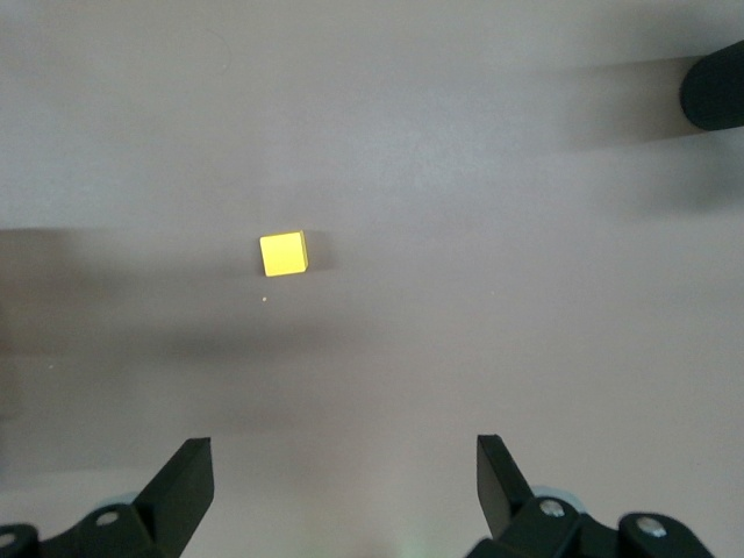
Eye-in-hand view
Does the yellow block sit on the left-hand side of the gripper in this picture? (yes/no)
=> Yes.
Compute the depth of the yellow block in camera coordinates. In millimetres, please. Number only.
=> 550
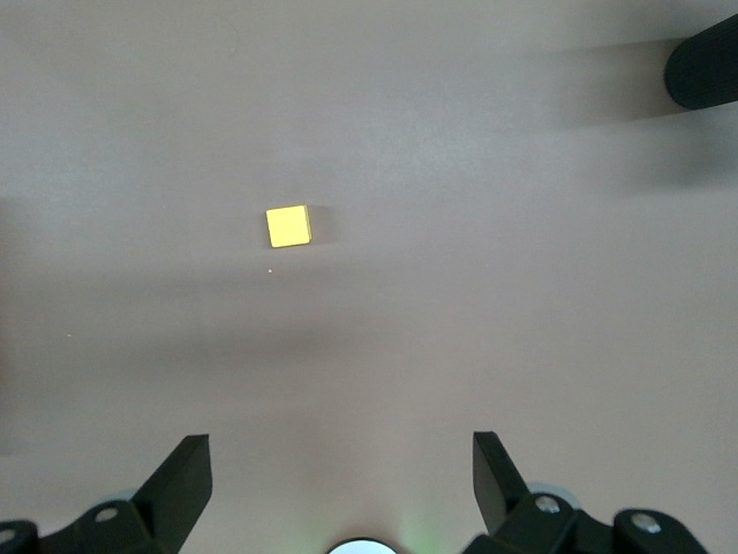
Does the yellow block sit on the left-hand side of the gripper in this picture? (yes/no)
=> Yes.
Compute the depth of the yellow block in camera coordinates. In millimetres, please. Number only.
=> 581
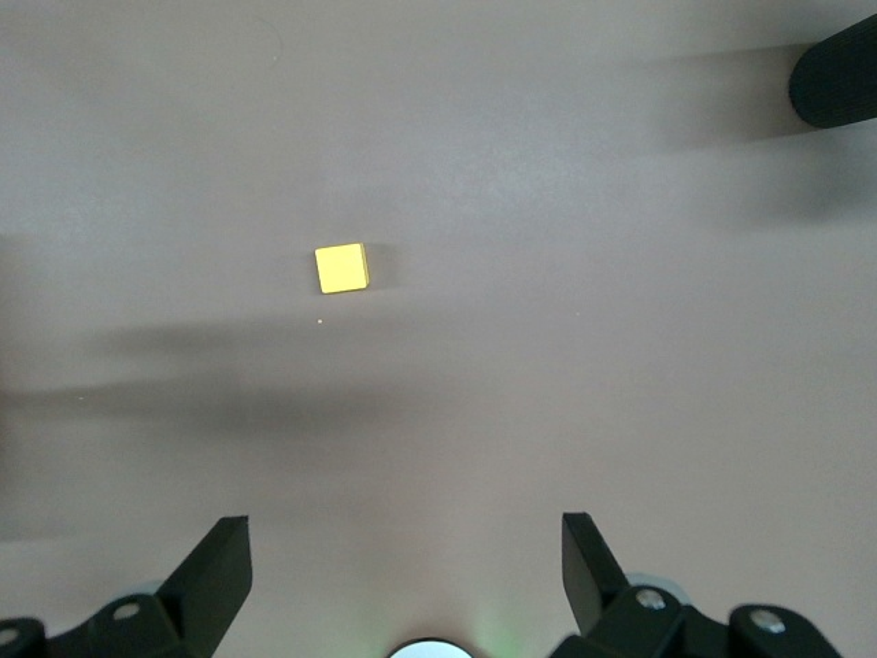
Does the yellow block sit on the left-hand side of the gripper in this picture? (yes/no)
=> Yes.
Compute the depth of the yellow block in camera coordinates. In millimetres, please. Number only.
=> 580
